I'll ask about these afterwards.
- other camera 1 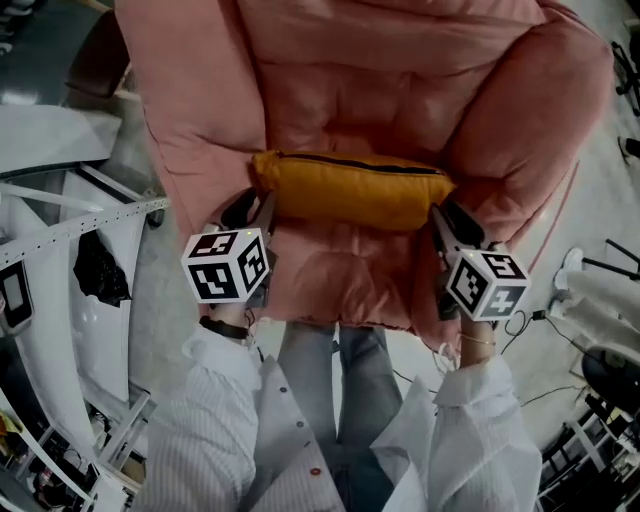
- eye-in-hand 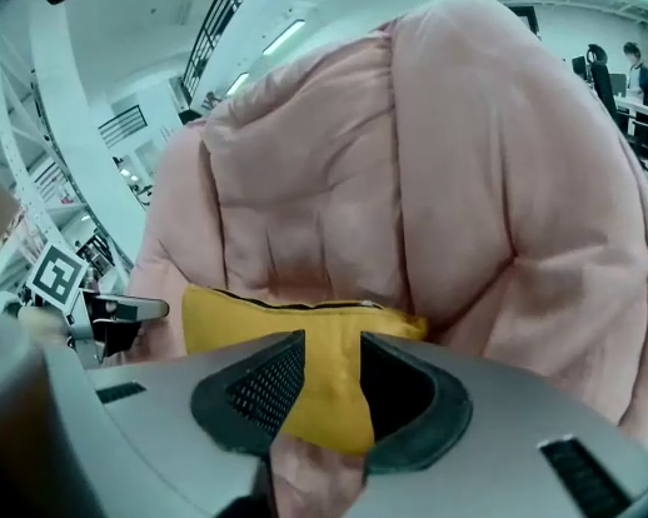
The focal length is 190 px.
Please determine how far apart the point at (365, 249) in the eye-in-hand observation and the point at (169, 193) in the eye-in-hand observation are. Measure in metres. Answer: 0.384m
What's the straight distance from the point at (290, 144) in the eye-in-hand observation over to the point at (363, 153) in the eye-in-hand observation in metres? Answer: 0.096m
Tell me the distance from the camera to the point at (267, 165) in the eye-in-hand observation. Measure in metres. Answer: 0.247m
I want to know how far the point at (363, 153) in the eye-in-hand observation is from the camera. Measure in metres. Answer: 0.194m
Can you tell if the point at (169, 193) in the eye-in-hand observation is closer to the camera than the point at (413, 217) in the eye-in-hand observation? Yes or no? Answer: no
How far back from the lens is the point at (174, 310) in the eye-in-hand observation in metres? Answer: 0.298m
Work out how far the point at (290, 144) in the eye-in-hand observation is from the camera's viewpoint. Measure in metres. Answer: 0.217m
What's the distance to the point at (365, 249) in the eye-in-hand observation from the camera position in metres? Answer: 0.214m
